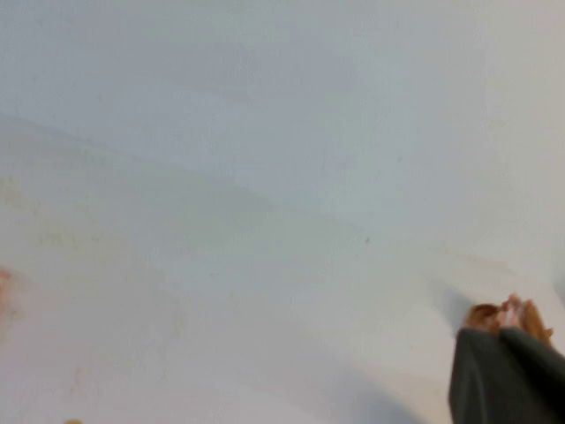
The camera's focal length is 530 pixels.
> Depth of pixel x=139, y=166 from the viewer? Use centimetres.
Somewhere near 62 centimetres.
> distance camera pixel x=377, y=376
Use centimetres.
Maybe 51 centimetres.
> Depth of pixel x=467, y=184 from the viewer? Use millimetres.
Pixel x=467, y=184 sits about 660 millimetres away.
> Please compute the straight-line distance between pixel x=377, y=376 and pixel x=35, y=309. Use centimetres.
Best guess: 31 centimetres.
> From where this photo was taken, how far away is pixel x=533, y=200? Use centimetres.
That's 67 centimetres.
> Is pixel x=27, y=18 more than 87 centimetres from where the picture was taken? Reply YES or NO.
NO.
